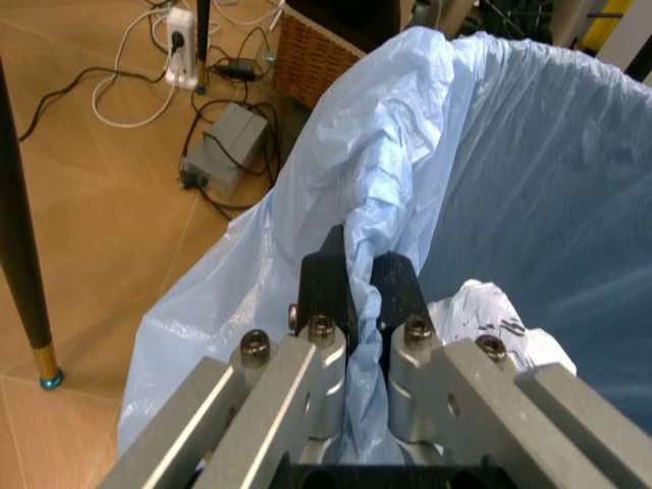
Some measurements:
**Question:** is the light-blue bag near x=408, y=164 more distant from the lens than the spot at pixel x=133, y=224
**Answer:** No

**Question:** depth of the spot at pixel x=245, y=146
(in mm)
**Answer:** Roughly 894 mm.

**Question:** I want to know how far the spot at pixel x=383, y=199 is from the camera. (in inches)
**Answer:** It's about 4.2 in away.

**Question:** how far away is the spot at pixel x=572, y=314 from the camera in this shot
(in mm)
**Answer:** Roughly 204 mm.

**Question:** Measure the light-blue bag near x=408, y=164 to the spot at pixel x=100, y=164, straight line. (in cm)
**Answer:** That's roughly 92.0 cm.

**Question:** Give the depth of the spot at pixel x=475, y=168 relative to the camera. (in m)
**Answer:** Roughly 0.177 m from the viewpoint.

